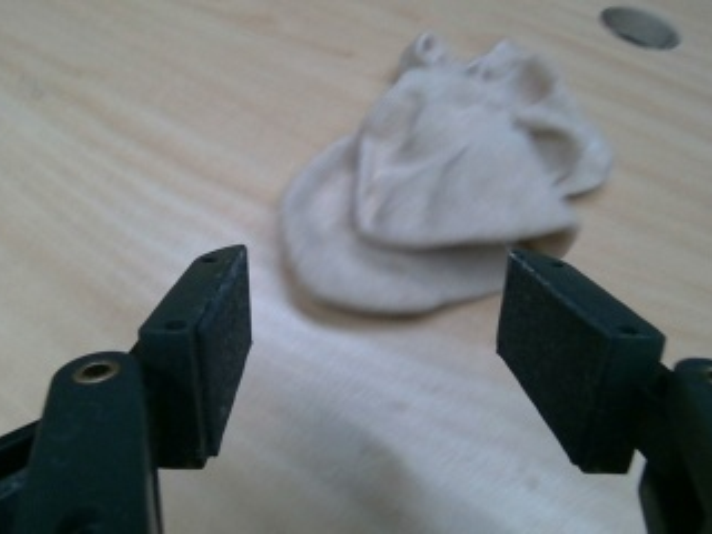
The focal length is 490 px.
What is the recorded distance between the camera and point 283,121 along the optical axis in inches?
8.22

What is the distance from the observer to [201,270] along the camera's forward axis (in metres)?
0.090

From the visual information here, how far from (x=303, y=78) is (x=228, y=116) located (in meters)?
0.045

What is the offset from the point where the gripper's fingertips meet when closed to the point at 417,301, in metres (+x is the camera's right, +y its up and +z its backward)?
(0.016, -0.005, -0.051)

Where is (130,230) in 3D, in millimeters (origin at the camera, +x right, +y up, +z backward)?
(-79, 13, -165)

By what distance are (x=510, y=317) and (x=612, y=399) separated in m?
0.029

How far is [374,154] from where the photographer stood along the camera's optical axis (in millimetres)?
179

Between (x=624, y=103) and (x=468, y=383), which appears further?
(x=624, y=103)

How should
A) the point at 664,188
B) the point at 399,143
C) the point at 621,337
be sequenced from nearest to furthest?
the point at 621,337 < the point at 399,143 < the point at 664,188

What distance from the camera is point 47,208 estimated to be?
166 millimetres

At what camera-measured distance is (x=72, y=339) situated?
5.51 inches

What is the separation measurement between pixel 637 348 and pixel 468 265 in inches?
3.82

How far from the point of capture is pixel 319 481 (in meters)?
0.128

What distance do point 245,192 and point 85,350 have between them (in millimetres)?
78

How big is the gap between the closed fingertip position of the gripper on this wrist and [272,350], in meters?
0.049

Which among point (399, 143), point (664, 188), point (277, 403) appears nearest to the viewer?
point (277, 403)

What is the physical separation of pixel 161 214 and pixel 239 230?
0.094ft

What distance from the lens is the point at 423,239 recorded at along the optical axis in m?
0.153

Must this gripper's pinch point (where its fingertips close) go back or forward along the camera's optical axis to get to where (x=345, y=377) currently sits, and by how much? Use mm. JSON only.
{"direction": "forward", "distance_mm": 33}

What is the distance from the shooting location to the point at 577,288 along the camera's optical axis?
0.282 feet

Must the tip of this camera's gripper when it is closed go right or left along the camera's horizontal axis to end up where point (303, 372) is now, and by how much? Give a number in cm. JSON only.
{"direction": "left", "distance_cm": 2.0}

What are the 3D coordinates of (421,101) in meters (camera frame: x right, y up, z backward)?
(0.024, 0.061, -0.179)

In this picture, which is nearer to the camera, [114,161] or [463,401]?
[463,401]

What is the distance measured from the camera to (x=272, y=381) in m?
0.142

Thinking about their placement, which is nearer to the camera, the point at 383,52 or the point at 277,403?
the point at 277,403

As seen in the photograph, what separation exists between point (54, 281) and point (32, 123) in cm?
8.1

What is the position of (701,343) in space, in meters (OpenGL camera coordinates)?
(0.121, -0.027, -0.173)
